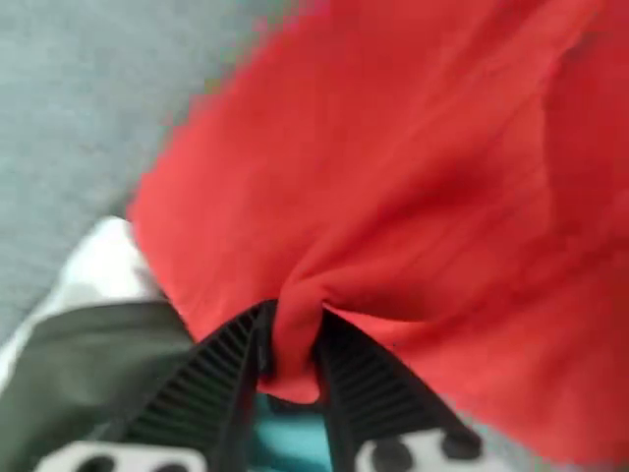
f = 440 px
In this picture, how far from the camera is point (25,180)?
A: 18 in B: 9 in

B

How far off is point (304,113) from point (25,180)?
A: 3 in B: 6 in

B

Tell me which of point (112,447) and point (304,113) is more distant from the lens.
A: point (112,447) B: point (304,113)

B

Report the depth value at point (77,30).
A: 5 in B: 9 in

B

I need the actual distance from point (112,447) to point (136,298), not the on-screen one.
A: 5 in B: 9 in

A

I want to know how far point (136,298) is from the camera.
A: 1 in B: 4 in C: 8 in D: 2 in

C

